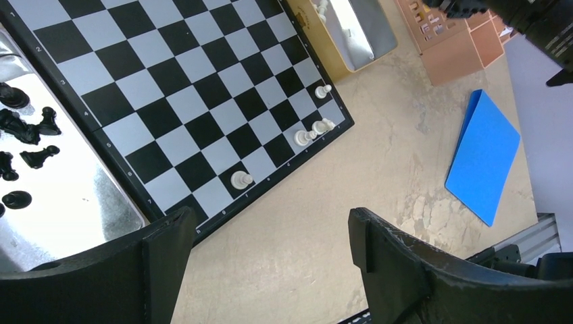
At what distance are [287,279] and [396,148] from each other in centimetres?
26.4

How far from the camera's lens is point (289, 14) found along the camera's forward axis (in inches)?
14.71

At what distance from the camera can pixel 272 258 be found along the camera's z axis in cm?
34.5

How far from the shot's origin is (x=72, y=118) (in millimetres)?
252

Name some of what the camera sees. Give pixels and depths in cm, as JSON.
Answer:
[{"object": "shiny tray", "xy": [74, 209], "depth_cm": 25.7}]

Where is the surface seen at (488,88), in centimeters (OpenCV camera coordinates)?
(42.8, -16.5, 62.3)

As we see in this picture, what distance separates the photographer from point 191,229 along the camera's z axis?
0.142 metres

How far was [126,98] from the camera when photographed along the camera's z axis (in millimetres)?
274

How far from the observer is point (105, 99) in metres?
0.265

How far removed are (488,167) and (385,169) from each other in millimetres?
280

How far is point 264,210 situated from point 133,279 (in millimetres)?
261

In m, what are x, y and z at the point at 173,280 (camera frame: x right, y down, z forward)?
(-0.048, 0.048, 0.119)

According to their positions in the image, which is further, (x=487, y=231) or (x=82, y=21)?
(x=487, y=231)

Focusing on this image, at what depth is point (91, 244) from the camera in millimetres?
260

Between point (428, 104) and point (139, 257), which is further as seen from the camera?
point (428, 104)

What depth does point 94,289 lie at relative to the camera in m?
0.070

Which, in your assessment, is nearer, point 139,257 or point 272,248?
point 139,257

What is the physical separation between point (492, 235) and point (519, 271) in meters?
0.093
